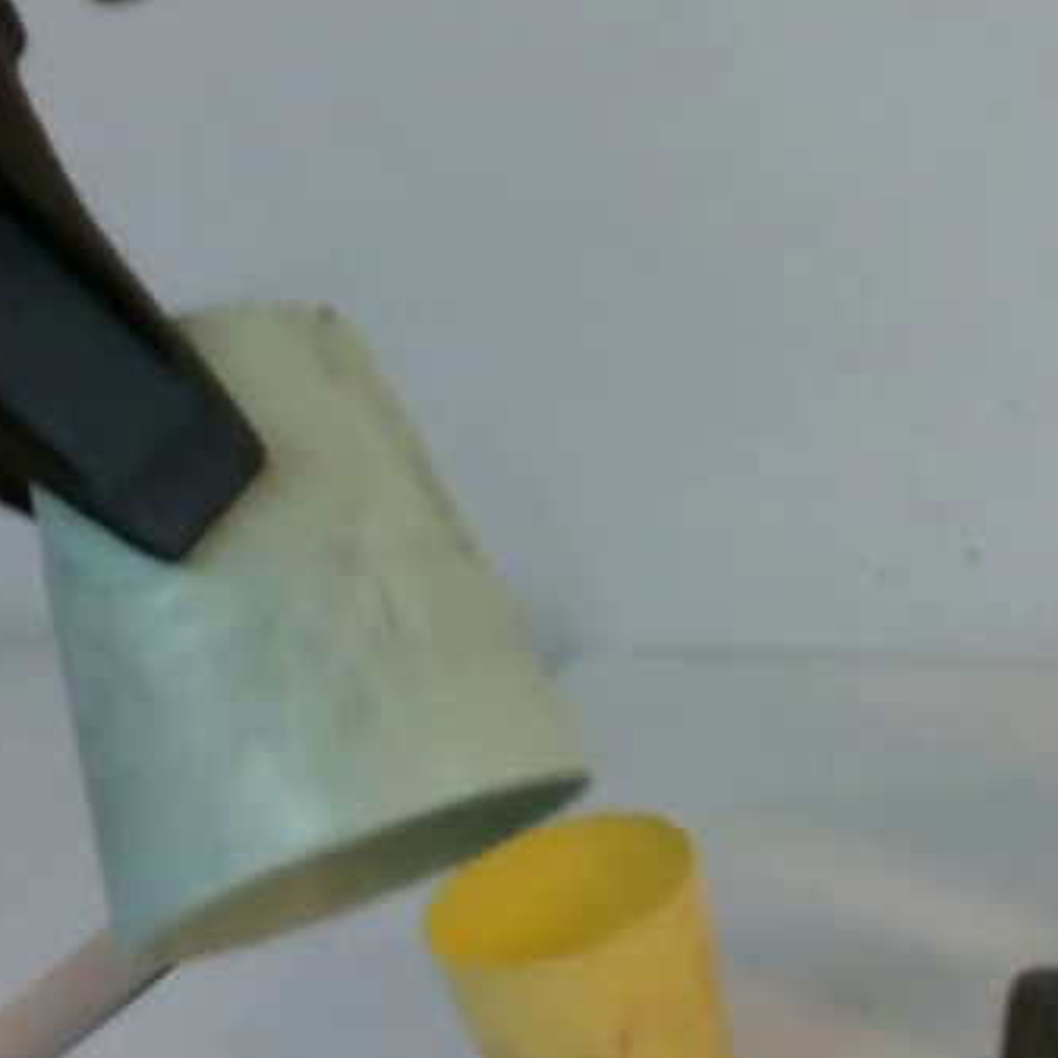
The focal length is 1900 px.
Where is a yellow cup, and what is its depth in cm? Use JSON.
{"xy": [593, 1040], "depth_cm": 49.9}
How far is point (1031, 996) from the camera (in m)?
0.112
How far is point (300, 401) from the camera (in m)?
0.273
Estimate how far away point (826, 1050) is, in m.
0.564
